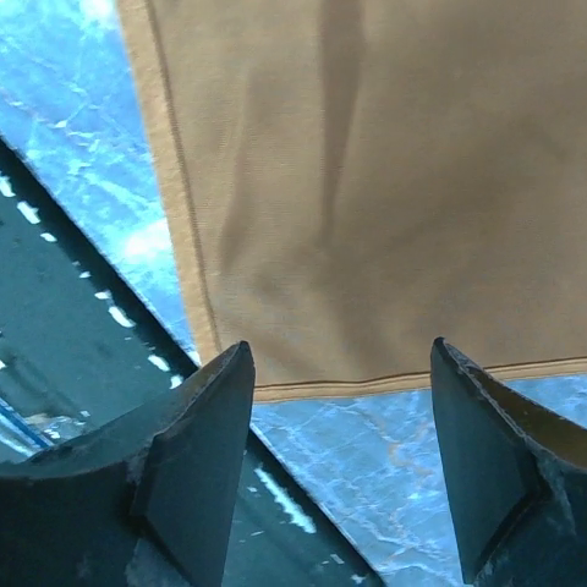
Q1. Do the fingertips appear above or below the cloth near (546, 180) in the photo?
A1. The fingertips appear below the cloth near (546, 180) in the photo.

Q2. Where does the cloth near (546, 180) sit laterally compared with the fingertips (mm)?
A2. 61 millimeters right, approximately.

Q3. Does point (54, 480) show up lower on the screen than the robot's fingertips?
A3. Yes.

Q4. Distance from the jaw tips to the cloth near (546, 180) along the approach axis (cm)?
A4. 5 centimeters along the approach axis.

